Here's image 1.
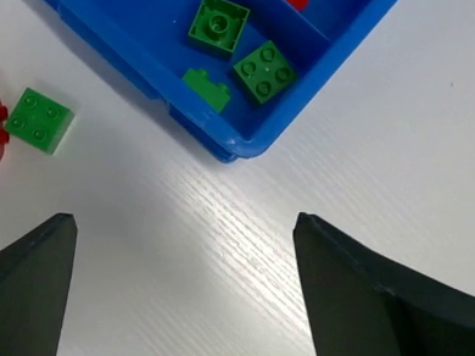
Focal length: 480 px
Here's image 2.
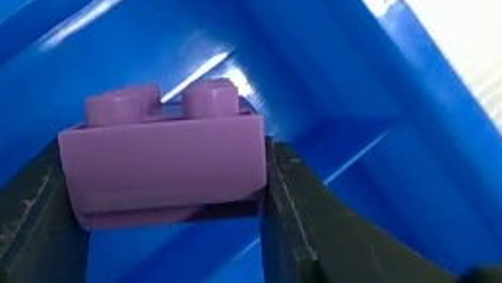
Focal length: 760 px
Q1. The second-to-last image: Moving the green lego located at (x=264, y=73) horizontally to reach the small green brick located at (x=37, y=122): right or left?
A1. Left.

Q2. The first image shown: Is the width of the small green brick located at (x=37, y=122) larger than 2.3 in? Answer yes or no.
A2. No.

